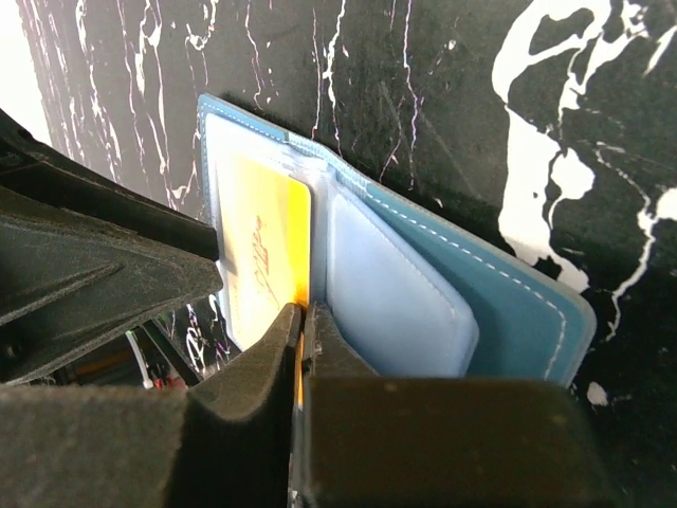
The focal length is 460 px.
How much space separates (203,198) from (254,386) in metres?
0.153

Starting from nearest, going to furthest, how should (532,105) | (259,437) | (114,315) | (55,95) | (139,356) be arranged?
1. (259,437)
2. (532,105)
3. (114,315)
4. (139,356)
5. (55,95)

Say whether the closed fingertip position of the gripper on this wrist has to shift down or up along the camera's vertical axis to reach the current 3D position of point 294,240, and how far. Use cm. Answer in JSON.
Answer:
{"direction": "up", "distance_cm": 2.3}

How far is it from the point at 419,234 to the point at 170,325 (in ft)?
0.901

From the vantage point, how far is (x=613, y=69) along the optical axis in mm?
74

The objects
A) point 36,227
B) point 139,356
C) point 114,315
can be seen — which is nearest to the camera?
point 36,227

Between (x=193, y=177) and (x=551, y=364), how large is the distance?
18.0 centimetres

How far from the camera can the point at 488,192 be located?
0.097 metres

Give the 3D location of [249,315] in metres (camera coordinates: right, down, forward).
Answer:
(-0.035, 0.024, 0.178)

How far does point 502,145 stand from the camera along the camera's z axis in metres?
0.092

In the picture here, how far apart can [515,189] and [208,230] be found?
129 millimetres

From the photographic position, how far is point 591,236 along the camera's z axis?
0.083m

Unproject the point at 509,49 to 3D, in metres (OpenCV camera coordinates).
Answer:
(0.032, -0.038, 0.086)

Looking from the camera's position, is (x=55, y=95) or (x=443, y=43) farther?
(x=55, y=95)

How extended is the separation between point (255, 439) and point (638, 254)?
0.069 meters

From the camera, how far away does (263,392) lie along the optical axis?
0.075 meters

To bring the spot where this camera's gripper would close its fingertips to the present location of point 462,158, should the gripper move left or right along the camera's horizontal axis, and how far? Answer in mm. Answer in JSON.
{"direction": "right", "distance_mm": 38}

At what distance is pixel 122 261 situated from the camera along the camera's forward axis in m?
0.150

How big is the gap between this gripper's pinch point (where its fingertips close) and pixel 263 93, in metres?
0.074

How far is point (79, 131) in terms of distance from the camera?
0.389 metres

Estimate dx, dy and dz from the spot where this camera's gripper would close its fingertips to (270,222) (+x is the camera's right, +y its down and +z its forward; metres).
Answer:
(-0.011, -0.029, 0.001)

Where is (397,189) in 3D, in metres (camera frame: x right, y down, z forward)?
(0.015, -0.016, 0.118)

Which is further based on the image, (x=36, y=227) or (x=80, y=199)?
(x=80, y=199)

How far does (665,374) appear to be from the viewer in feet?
0.261

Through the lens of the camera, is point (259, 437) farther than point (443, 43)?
No

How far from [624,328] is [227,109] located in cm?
14.2

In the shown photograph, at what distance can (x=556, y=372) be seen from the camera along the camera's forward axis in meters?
0.092
